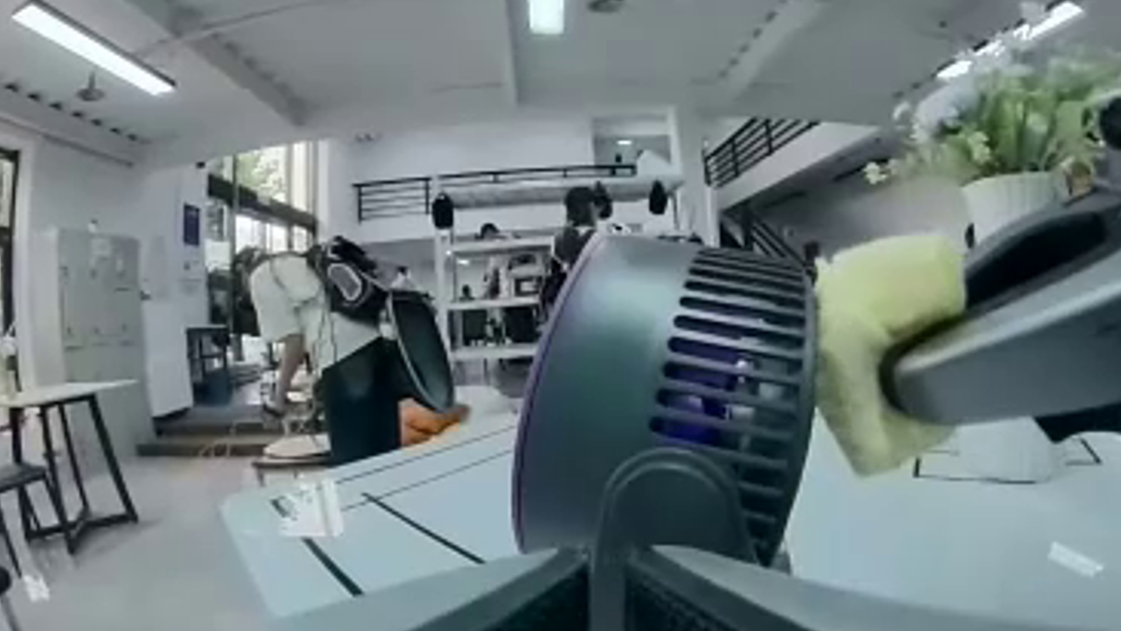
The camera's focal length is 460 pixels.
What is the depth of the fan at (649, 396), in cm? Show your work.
True size ≈ 8.4 cm
Opposite edges: (526, 390), (813, 404)
Size in pixels = √((813 − 526)² + (404 − 390)²) = 287 px
Depth = focal length × true size / size in pixels = 460 × 8.4 / 287 = 13.5 cm
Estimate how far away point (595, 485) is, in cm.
12.7
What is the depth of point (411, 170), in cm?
485.0
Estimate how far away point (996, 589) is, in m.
0.185
